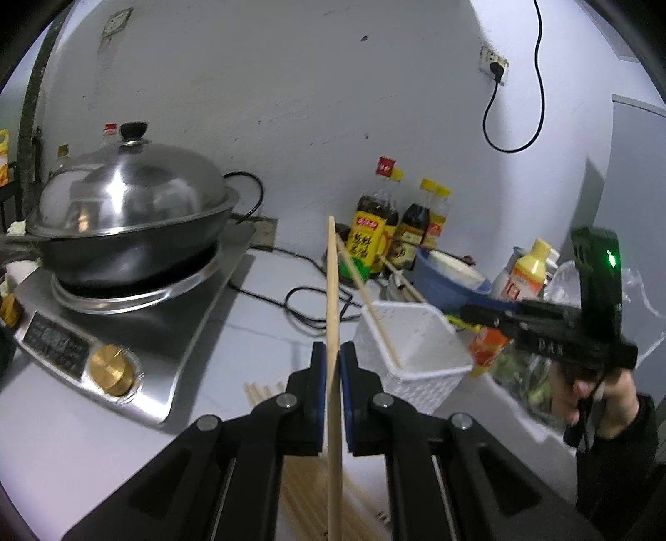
| closest to lens, point 151,418 or point 475,152 | point 151,418 |
| point 304,290 distance to camera (m) | 0.473 |
| point 536,232 camera depth (m) | 0.618 |
| depth of point 427,248 (m) | 0.481 |
| camera-to-point 252,163 distance (m) | 0.489 |
| point 364,274 range from camera (m) | 0.500 |
